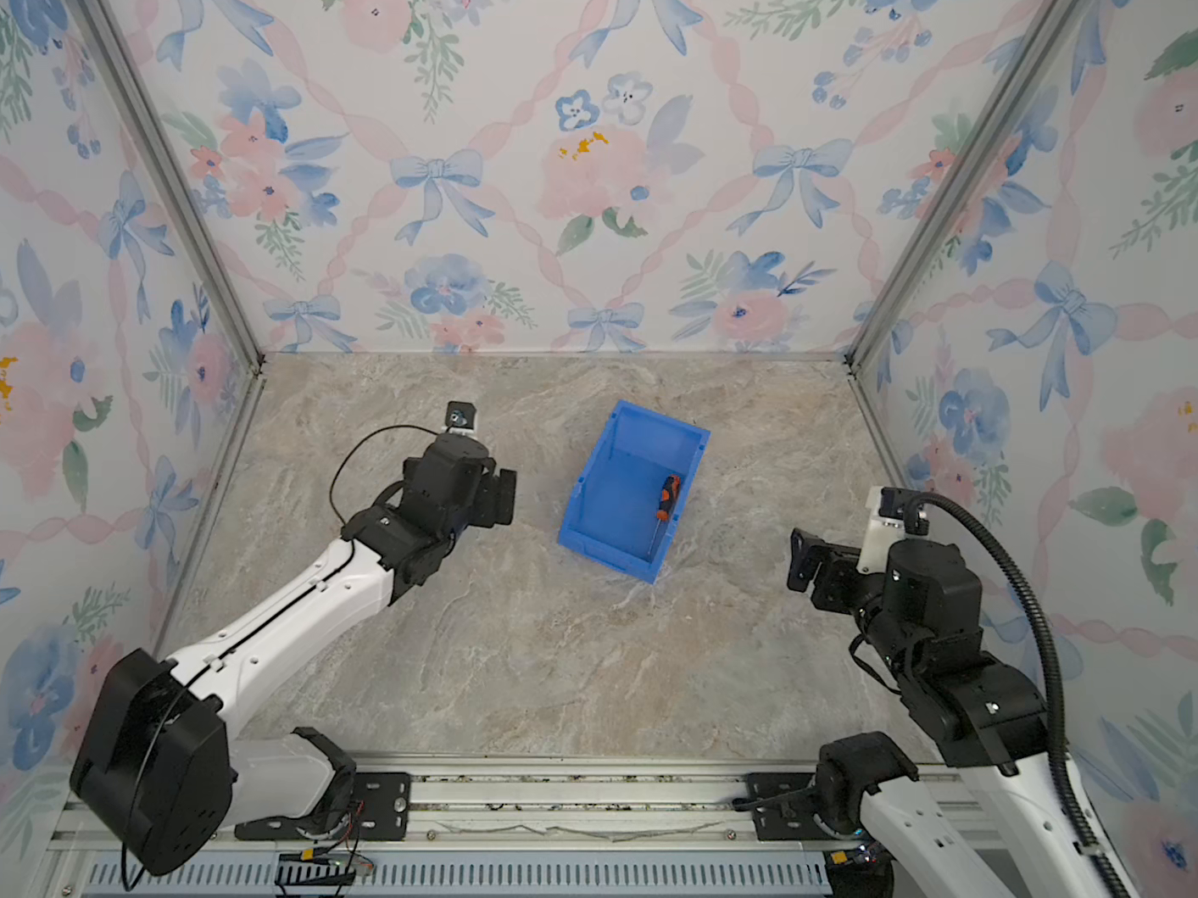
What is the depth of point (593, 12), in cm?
81.3
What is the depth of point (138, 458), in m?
0.901
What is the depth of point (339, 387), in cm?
118.0
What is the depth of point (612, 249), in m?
1.082
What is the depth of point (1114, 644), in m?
0.719
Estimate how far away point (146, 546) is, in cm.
92.1
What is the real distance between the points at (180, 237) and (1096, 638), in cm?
135.4
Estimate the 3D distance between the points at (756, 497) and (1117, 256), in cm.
52.9
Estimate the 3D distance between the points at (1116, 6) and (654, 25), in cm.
51.8
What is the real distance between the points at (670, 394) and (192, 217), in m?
0.857
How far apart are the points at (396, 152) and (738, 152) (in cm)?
51.4
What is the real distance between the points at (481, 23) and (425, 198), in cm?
26.5
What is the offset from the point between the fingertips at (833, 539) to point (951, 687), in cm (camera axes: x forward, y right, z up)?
-24.0, -2.4, -7.4
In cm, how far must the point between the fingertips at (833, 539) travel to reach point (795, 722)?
26.0
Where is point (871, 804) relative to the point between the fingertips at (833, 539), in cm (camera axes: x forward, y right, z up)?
-11.5, -1.9, -24.3
